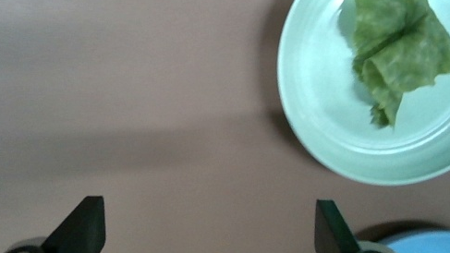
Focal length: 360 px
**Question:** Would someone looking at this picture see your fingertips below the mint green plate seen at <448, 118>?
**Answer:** yes

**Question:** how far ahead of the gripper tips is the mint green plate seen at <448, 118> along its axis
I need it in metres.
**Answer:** 0.138

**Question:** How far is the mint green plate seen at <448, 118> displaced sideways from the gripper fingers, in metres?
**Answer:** 0.192 right

